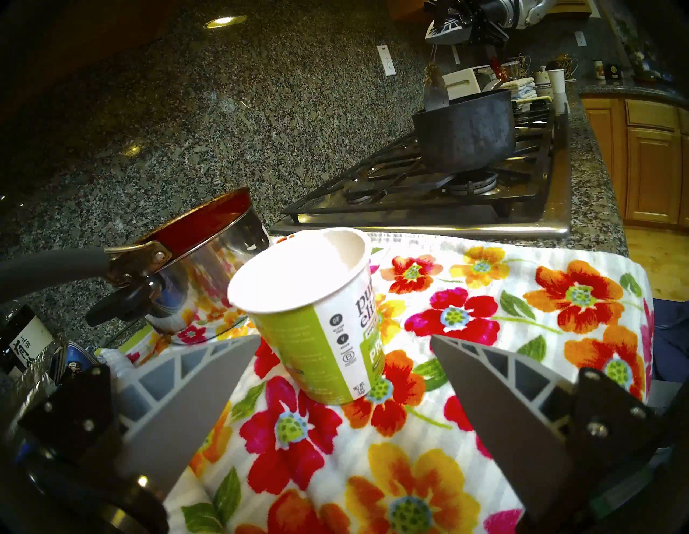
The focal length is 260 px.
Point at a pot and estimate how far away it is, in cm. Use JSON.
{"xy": [463, 136], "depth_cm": 32.8}
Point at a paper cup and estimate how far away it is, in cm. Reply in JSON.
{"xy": [297, 277], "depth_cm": 18.3}
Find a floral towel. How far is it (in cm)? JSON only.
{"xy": [393, 460], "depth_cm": 12.8}
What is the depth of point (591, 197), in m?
0.26
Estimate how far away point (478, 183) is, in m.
0.36
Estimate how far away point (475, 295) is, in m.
0.21
